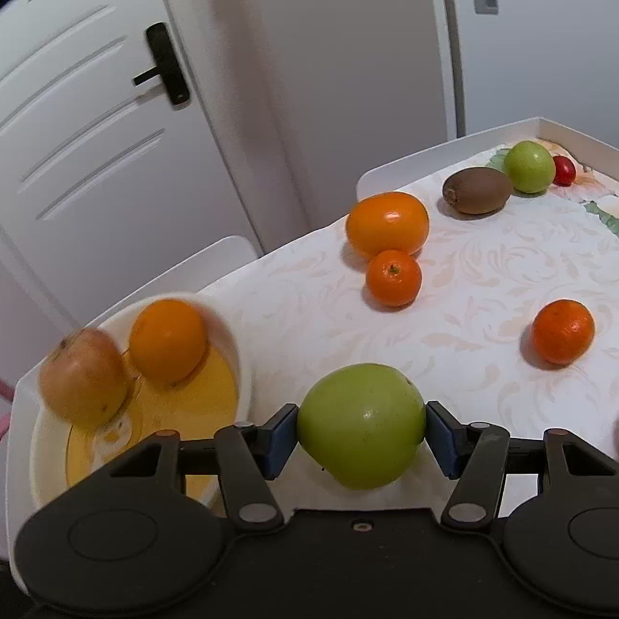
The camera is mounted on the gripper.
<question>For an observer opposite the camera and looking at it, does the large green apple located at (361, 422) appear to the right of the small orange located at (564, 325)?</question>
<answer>yes</answer>
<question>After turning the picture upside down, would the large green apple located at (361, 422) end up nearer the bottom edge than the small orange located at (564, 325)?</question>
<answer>no</answer>
